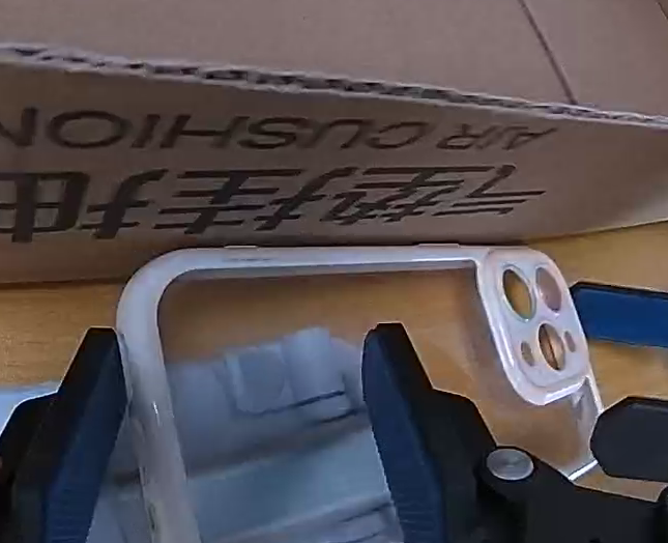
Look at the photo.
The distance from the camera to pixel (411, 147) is 0.101 m.
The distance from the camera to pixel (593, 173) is 0.143 m.
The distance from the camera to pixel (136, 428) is 0.111 m.
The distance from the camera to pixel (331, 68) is 0.194 m.
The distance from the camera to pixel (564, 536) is 0.071 m.
